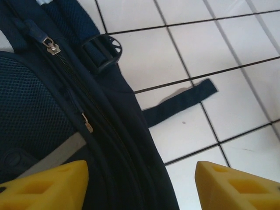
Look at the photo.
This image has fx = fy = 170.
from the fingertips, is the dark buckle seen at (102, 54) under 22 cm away Yep.
